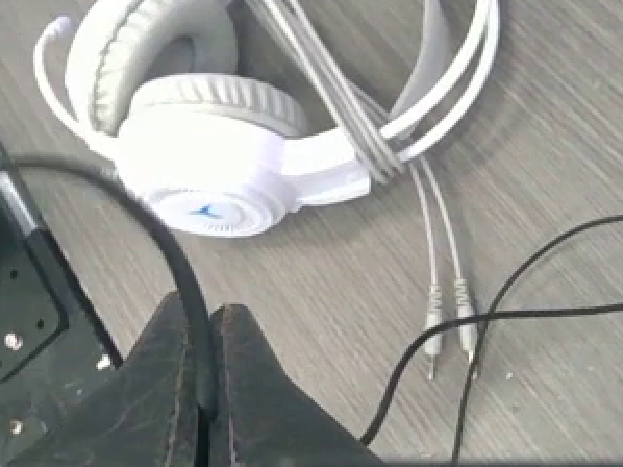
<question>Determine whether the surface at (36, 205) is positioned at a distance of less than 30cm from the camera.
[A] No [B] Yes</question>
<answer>[A]</answer>
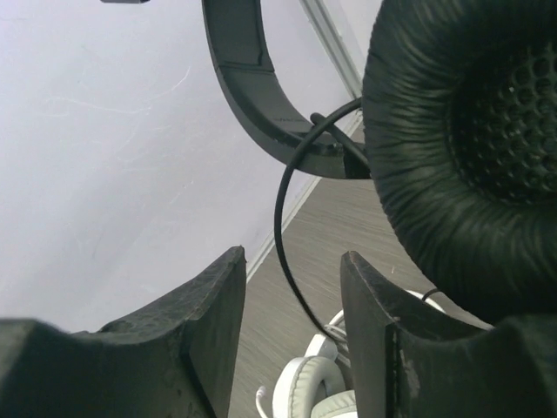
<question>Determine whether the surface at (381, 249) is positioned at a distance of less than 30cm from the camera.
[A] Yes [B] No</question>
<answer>[B]</answer>
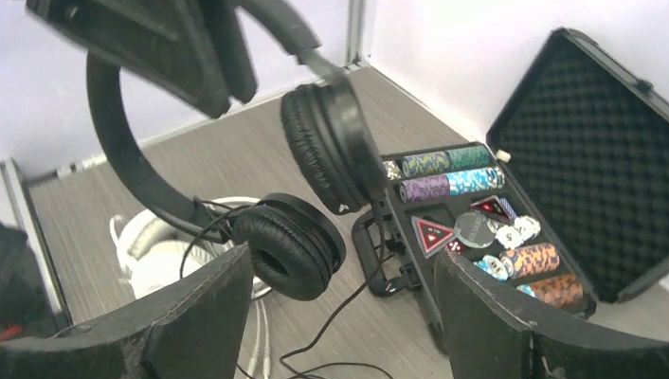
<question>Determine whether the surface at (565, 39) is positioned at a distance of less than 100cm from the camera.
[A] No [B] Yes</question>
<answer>[B]</answer>
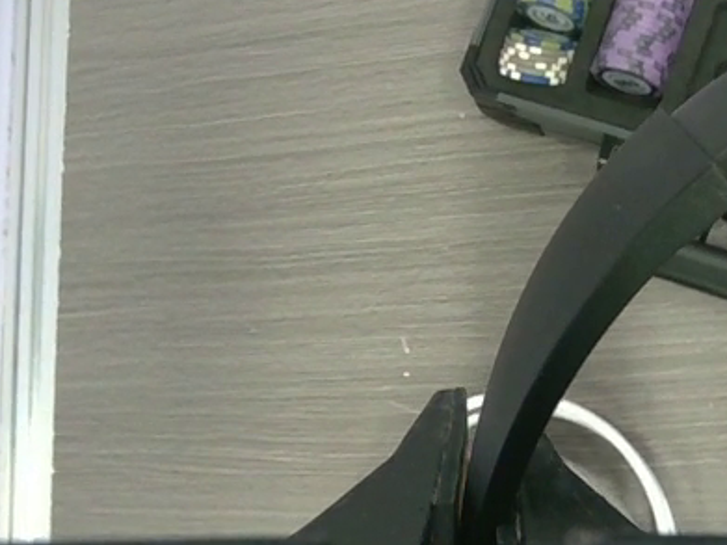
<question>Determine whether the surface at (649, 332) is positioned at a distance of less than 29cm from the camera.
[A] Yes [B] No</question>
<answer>[B]</answer>
